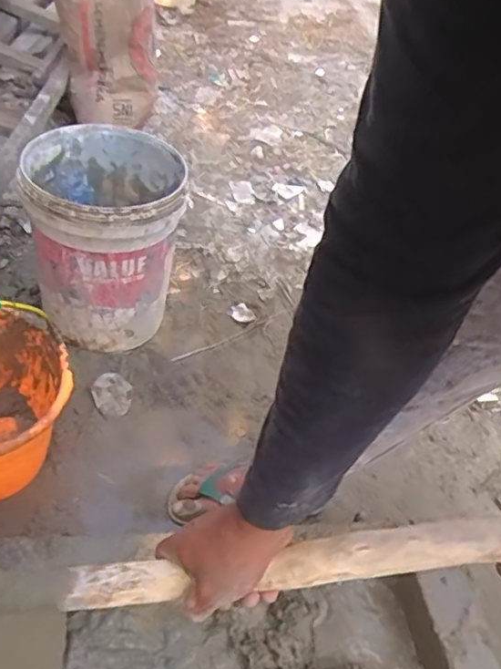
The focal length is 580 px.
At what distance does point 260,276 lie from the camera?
1463 mm

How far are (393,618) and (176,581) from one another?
484 mm

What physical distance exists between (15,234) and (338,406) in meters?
1.243

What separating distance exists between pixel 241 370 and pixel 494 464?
533 mm

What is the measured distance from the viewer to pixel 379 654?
826 mm

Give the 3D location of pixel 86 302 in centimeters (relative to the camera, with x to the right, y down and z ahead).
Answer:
(-31.6, -6.2, 110.0)

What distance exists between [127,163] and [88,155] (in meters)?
0.082

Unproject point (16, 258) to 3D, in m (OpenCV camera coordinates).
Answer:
(-0.562, -0.183, 1.367)

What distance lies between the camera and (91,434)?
105.2cm

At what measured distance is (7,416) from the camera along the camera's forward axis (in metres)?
1.030

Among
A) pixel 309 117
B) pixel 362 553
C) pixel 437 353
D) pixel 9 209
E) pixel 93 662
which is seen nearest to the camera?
pixel 437 353

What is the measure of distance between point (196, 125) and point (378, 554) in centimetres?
182.5

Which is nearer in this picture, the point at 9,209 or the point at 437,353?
the point at 437,353

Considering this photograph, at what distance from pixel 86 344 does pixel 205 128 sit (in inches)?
44.99

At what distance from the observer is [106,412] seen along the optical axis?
1.096 meters

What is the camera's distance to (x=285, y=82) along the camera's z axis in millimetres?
2403

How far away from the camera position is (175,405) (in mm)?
1148

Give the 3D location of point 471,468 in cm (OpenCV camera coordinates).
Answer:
(43.1, 26.3, 116.9)

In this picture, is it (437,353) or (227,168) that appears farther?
(227,168)

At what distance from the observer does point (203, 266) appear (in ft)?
4.793

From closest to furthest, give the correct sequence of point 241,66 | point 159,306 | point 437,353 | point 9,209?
point 437,353, point 159,306, point 9,209, point 241,66

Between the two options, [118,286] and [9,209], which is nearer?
[118,286]

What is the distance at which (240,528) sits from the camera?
1.562ft
